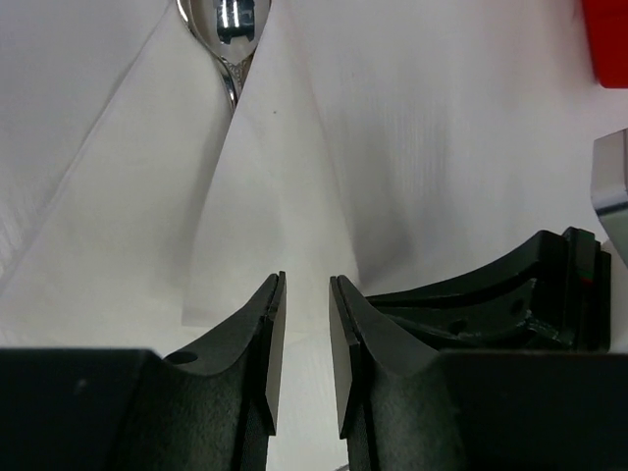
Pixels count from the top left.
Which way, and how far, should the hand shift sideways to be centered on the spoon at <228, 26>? Should be 0.035 metres left.
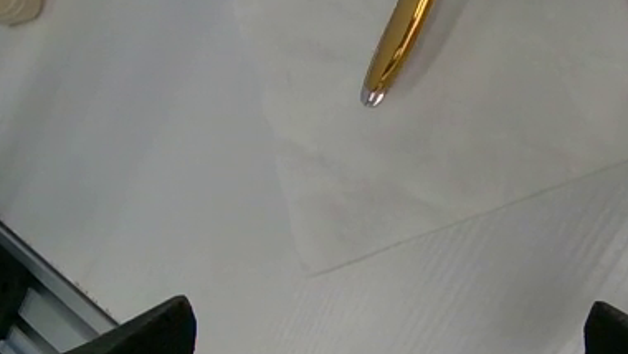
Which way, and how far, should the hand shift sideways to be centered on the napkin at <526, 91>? Should be 0.064 metres right.
